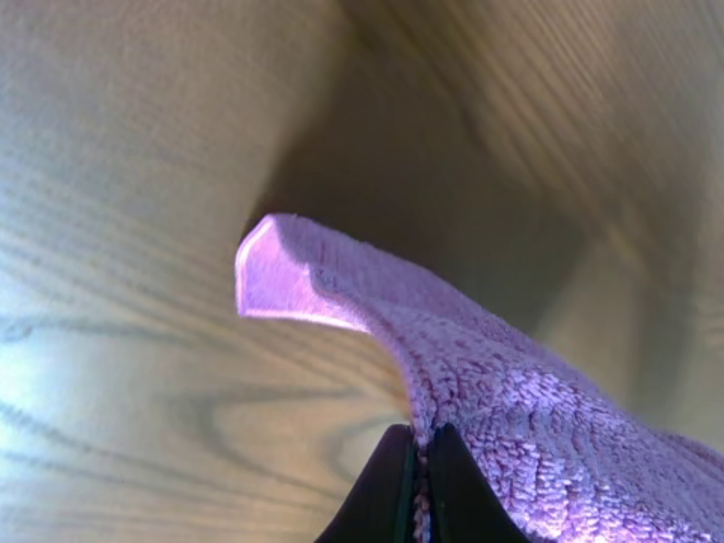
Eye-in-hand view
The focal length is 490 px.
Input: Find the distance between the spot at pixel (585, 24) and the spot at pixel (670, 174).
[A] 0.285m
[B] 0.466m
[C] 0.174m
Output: C
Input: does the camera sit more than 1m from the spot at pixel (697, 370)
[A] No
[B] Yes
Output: A
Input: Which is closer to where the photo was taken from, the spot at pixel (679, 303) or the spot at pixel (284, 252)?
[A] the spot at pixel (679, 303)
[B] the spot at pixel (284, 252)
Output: B
